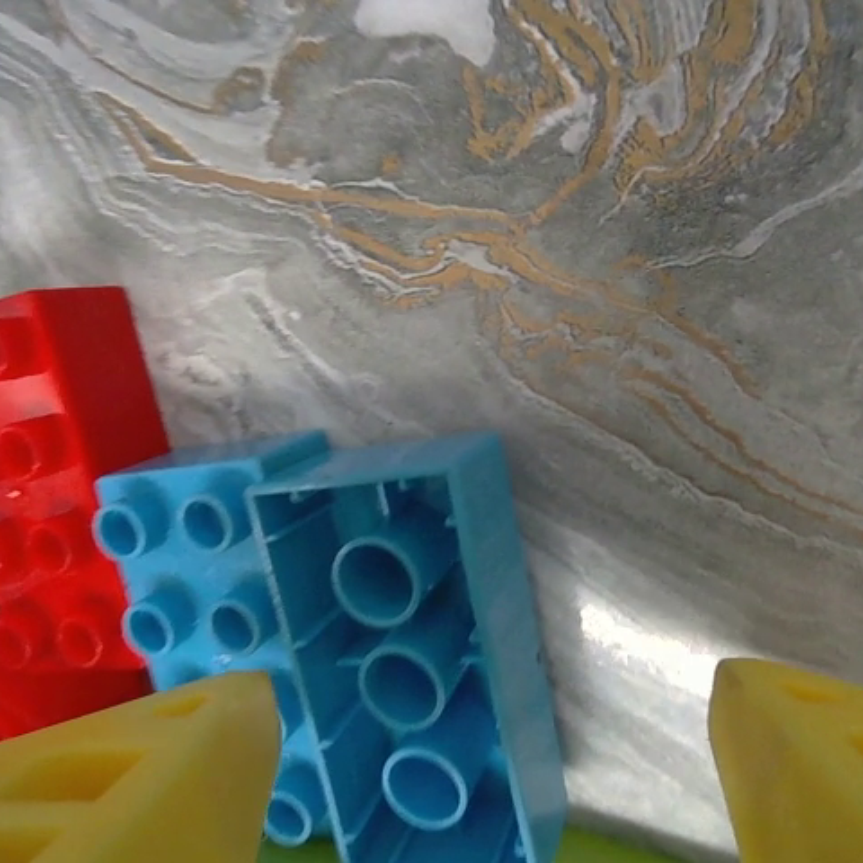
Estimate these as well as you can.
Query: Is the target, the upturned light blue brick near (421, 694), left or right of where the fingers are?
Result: left
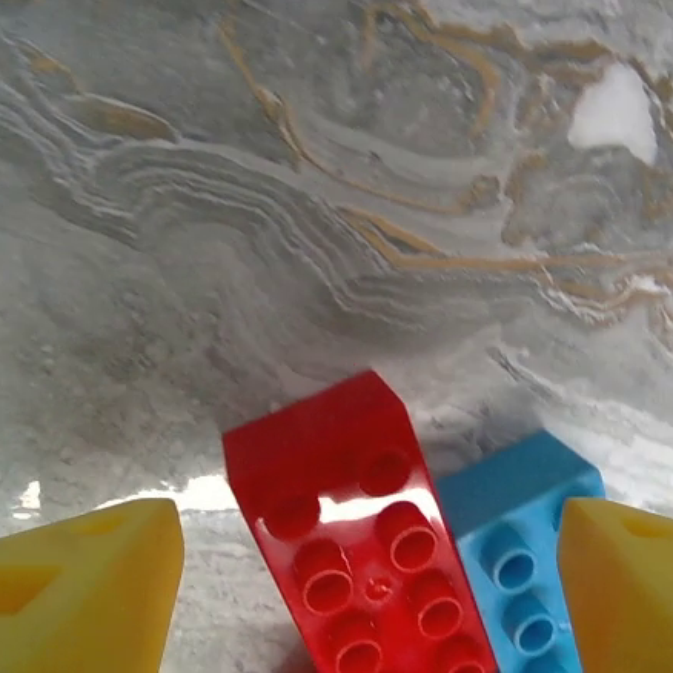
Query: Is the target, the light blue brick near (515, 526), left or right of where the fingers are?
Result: right
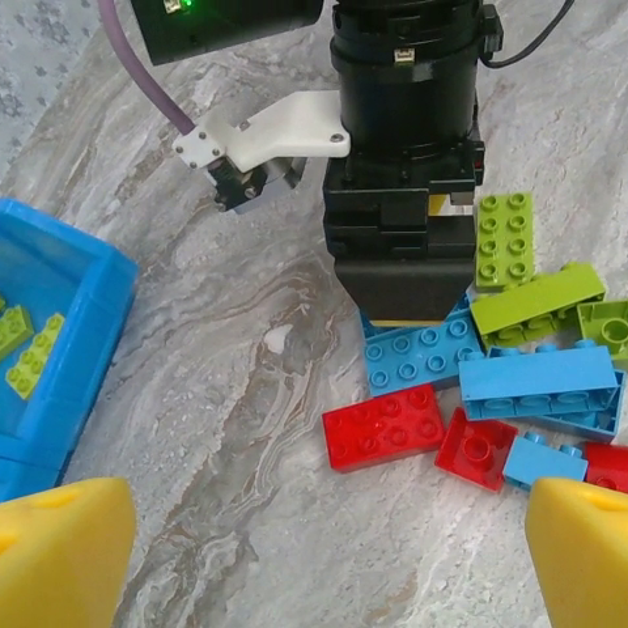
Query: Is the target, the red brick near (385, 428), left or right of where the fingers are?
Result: right
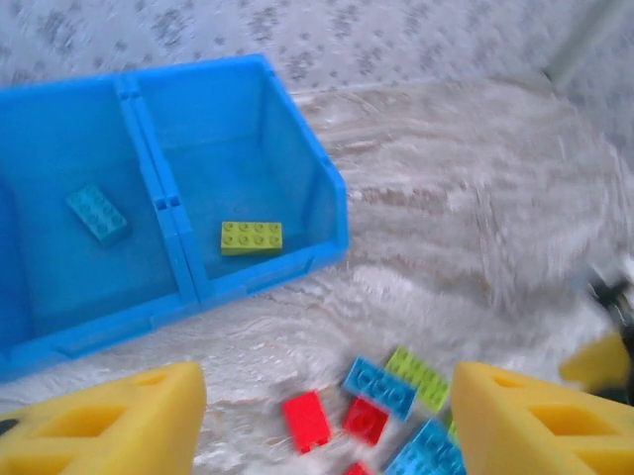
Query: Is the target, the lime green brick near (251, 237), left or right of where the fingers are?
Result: left
